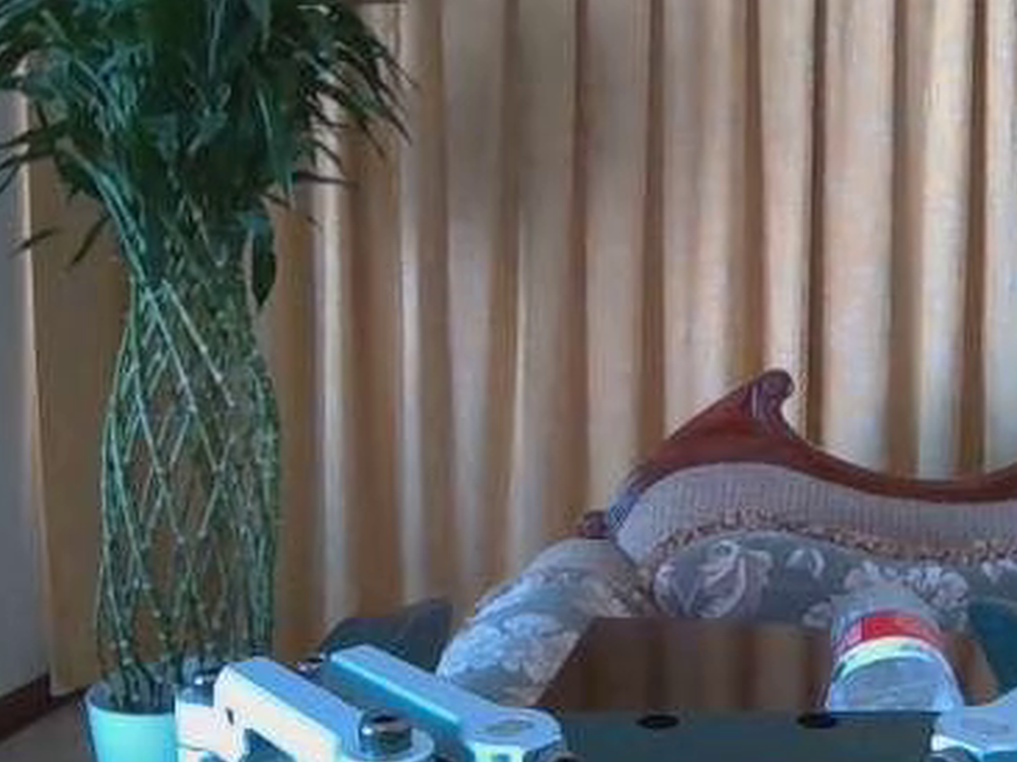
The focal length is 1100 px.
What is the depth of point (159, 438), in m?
1.909
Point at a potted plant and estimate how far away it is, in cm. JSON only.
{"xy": [193, 65], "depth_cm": 178.2}
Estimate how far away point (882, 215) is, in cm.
239.7
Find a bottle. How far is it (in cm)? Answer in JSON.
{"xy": [890, 668], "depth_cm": 54.2}
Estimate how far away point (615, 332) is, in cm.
252.0
